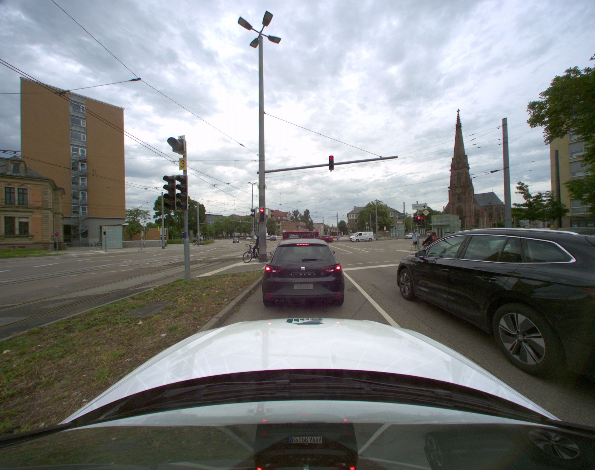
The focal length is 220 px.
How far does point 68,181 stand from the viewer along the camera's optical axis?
54532 millimetres

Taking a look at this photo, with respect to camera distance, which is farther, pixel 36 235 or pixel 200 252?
pixel 36 235

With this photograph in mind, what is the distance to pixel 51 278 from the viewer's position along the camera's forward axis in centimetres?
1012

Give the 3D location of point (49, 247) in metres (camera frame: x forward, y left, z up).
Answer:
(33.63, 38.11, -2.00)

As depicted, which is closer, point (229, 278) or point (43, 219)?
point (229, 278)

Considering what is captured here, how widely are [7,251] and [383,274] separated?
153 feet

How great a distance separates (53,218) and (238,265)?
158ft

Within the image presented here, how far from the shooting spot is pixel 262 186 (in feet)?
43.1

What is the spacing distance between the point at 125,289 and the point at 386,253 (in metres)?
17.9

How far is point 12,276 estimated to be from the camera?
10809mm

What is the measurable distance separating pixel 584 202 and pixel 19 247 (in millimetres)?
74223

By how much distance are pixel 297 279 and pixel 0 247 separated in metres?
48.9

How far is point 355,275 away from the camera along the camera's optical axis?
8.51 meters

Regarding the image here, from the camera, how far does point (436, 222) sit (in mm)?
36493

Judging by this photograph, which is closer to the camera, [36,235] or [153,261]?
[153,261]

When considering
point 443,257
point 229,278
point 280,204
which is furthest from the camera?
point 280,204

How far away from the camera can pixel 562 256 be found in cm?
224

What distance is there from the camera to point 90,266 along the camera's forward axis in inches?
560

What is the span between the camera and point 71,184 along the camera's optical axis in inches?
2162

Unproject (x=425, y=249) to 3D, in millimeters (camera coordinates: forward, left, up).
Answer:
(4663, -2590, -321)

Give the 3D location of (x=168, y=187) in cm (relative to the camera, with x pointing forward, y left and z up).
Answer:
(700, 417, 143)

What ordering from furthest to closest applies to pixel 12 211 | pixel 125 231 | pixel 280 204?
pixel 125 231
pixel 12 211
pixel 280 204

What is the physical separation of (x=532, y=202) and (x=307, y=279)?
84.5 ft
